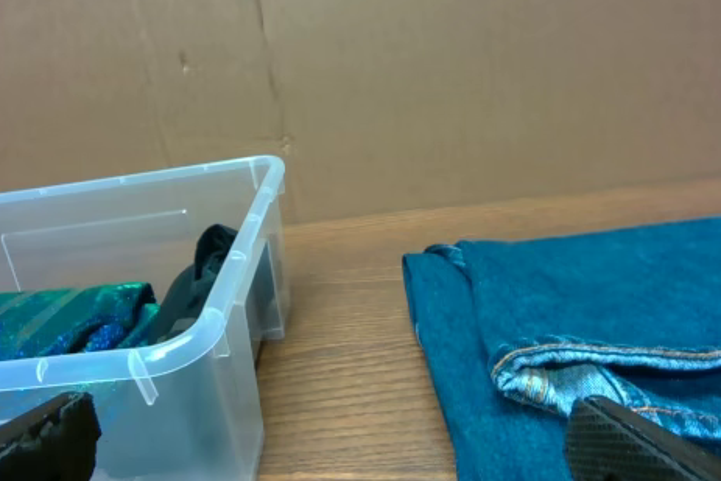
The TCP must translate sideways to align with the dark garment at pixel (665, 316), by 20.8 cm to the right.
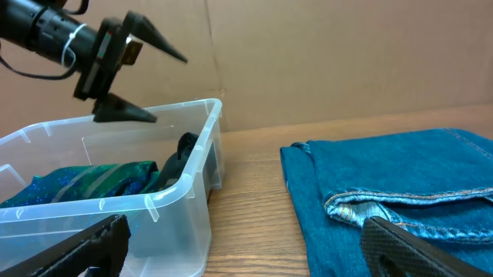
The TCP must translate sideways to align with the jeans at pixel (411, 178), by 21.0 cm to the right.
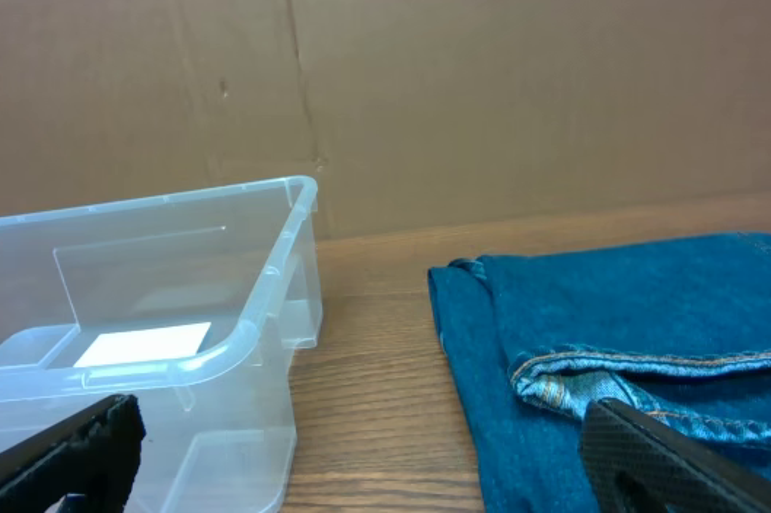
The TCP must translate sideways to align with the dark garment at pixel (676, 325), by 21.0 cm to the right.
